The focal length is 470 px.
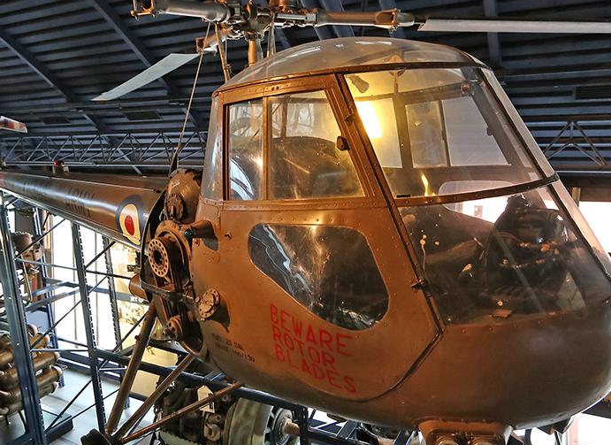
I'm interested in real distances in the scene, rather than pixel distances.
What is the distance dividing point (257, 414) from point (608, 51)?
6.85m

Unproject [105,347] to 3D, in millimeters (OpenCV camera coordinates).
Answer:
(-6719, 4214, 16048)

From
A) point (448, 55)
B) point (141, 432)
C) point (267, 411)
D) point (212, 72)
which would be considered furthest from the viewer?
point (212, 72)

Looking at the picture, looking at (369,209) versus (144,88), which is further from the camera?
(144,88)

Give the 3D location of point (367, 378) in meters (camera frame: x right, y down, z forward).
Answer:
(0.27, 0.67, 1.99)

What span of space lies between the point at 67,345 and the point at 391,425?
1524 centimetres

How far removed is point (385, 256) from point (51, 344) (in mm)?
11271

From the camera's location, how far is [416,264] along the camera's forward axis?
6.14ft

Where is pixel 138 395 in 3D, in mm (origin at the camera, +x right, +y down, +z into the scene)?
(-3303, 3428, 9405)

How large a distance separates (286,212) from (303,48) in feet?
3.34

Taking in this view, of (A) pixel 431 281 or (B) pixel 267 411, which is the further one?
(B) pixel 267 411

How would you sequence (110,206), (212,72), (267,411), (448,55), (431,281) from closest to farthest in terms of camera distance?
1. (431,281)
2. (448,55)
3. (110,206)
4. (267,411)
5. (212,72)

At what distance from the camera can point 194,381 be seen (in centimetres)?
508

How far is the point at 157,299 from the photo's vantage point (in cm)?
310

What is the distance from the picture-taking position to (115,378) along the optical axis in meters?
10.4

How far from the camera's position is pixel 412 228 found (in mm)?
1916

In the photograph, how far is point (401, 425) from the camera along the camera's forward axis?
2060 millimetres

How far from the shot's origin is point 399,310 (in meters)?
1.88

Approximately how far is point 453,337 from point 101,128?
1244 centimetres

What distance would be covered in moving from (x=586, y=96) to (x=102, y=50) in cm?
891

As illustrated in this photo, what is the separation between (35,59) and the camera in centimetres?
1067

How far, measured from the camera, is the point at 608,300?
1.96m
